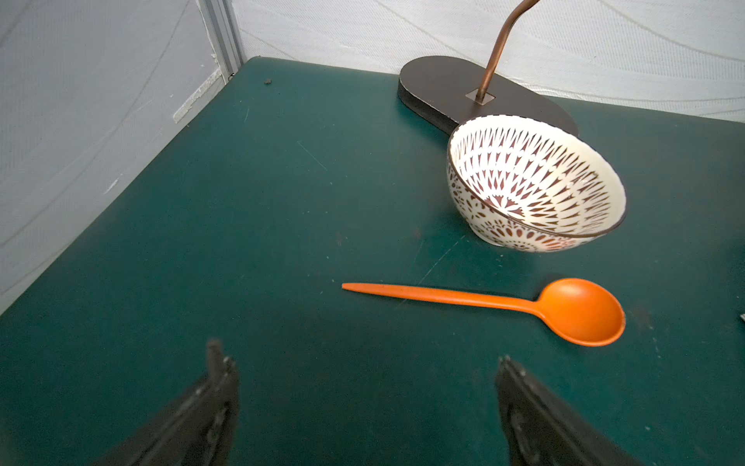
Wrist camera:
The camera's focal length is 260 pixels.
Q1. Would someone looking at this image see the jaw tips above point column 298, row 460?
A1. Yes.

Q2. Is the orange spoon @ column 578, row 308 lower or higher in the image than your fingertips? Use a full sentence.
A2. In the image, the orange spoon @ column 578, row 308 appears higher than the fingertips.

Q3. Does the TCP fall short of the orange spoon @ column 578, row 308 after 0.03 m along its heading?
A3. Yes

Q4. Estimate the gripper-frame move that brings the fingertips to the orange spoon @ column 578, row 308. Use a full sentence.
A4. Move 0.13 m to the right, 0.03 m down and 0.06 m forward.

